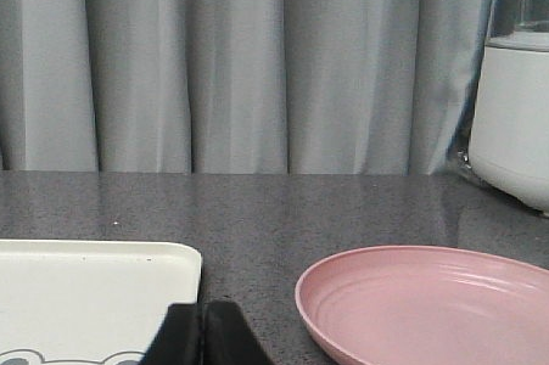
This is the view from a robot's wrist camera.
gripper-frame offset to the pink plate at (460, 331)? right: 16.7 centimeters, then down: 14.9 centimeters, then forward: 22.7 centimeters
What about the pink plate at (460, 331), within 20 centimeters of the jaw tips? no
